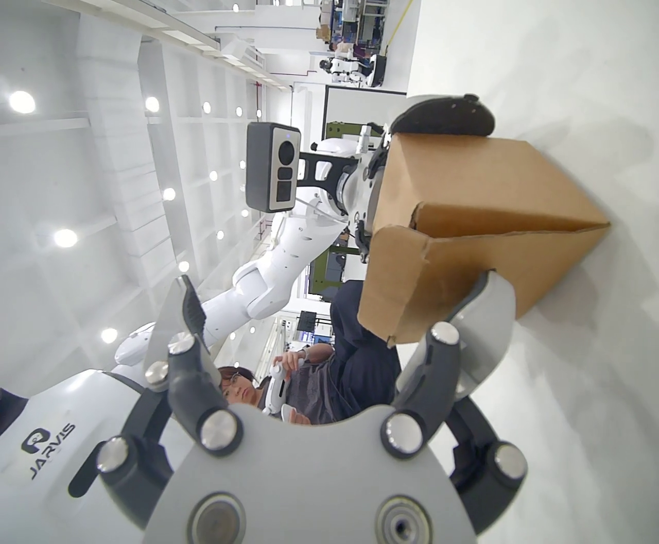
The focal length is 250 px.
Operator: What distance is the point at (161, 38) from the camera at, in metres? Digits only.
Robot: 3.713
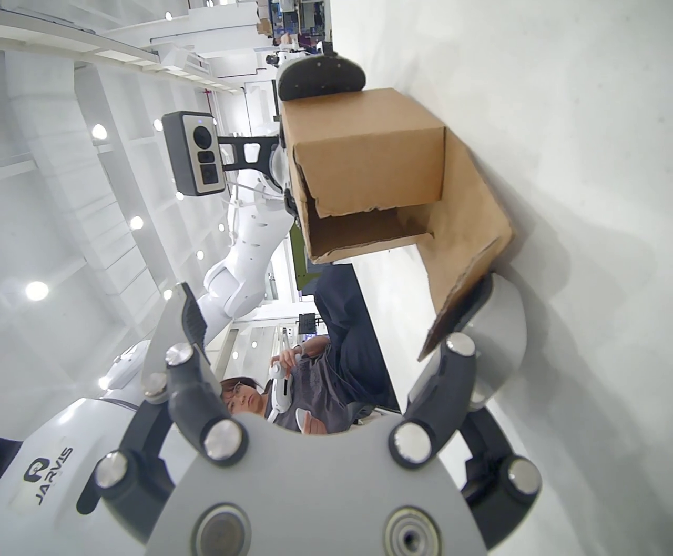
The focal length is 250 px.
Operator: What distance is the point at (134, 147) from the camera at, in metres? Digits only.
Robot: 4.370
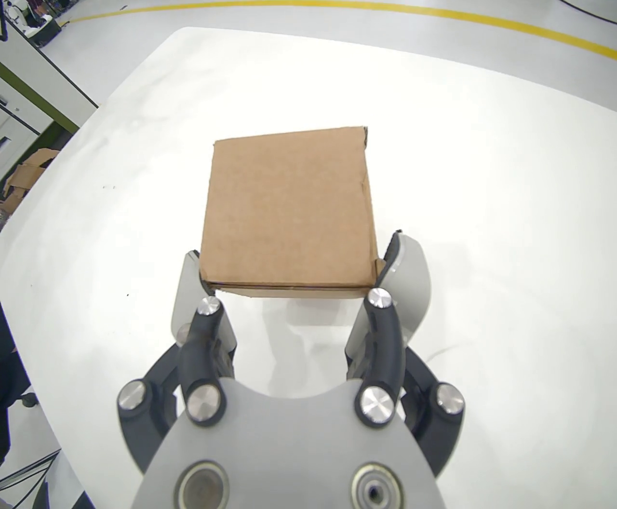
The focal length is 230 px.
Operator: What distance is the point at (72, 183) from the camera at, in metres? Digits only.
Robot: 0.346
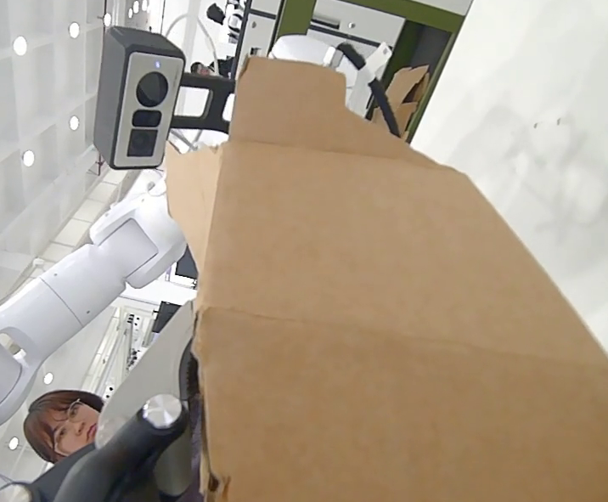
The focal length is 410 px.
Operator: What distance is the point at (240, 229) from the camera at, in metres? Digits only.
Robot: 0.088
